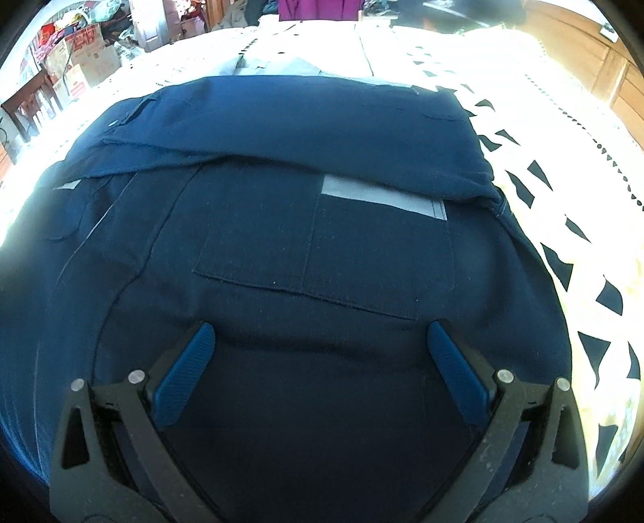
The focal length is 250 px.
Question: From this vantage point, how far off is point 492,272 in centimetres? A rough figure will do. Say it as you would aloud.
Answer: twelve centimetres

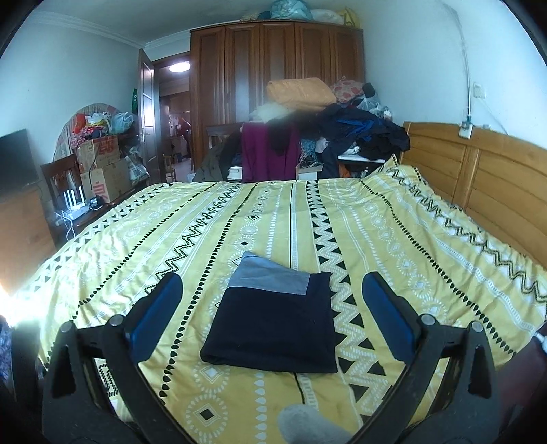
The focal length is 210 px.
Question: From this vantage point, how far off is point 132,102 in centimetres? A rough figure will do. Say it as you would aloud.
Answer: two hundred eight centimetres

